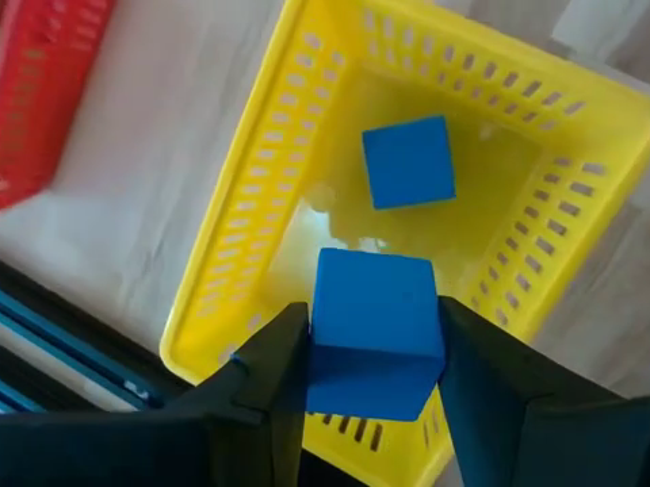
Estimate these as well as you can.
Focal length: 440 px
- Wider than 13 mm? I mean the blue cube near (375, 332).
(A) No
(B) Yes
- B
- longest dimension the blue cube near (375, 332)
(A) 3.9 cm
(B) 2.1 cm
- A
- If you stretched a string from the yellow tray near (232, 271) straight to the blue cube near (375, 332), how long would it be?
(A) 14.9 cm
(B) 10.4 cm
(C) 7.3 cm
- B
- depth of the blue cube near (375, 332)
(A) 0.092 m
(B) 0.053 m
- A
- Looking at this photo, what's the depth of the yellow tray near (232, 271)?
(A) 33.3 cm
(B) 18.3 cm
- B
